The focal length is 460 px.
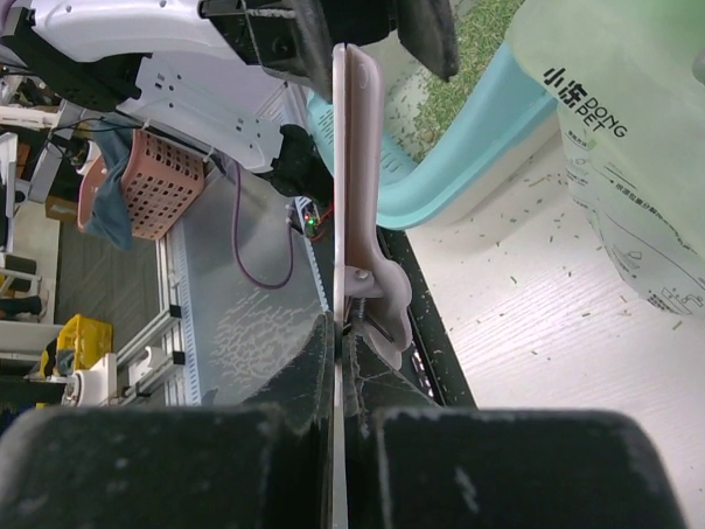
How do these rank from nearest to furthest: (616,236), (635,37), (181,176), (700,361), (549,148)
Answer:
(635,37)
(616,236)
(700,361)
(549,148)
(181,176)

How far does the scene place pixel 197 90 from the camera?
522 millimetres

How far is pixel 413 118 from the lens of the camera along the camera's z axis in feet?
2.153

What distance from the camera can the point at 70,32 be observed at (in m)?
0.367

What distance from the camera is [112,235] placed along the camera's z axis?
96.0 centimetres

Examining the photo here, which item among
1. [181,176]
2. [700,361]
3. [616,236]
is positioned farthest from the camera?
[181,176]

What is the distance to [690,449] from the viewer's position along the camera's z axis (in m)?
0.373

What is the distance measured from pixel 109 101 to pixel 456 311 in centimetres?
43.8

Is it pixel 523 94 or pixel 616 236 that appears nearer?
pixel 616 236

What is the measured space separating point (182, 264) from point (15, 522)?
3.432 ft

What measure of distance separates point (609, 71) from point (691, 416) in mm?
292

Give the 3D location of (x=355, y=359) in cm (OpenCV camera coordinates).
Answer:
(0.1, 2.2, 10.4)

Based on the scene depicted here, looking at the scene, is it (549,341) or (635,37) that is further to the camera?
(549,341)

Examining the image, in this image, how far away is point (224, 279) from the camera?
34.89 inches

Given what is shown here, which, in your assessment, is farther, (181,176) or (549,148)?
(181,176)

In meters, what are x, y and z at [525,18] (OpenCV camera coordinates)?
(0.117, -0.166, 0.308)

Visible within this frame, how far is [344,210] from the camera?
13.3 cm

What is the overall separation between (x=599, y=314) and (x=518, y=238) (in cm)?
11.9

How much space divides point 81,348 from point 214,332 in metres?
2.771

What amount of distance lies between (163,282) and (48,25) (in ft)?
2.465

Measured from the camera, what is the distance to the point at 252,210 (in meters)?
0.878

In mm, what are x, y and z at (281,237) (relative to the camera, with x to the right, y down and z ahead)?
(-123, -47, 795)

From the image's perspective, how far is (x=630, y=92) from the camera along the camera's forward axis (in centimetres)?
27.3
